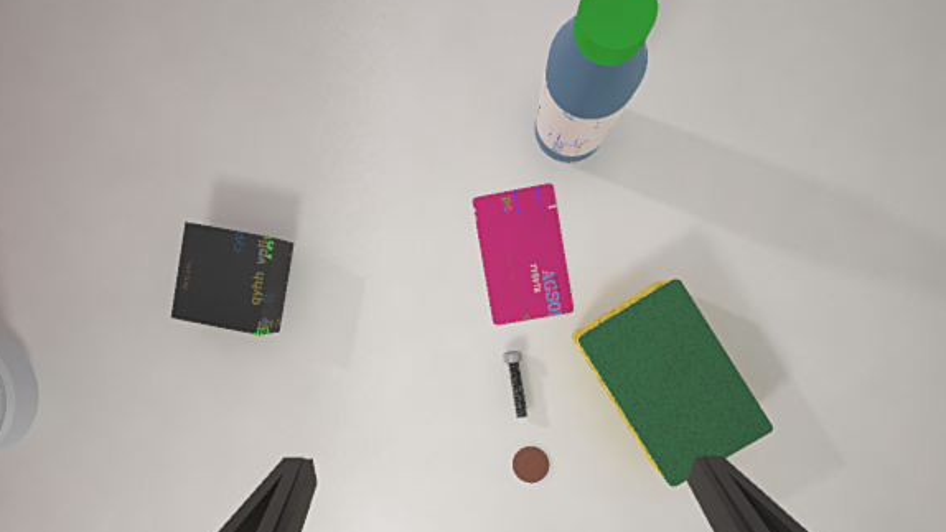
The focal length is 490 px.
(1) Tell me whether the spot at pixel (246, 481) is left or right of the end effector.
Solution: Easy: left.
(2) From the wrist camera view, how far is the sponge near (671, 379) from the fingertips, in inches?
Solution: About 8.3 inches.
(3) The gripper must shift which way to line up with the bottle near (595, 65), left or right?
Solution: Right.
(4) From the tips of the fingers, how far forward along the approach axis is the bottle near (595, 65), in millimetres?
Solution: Estimated 153 millimetres.
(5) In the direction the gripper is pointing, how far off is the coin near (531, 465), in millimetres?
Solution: 160 millimetres ahead.
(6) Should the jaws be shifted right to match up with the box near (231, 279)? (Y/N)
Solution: N
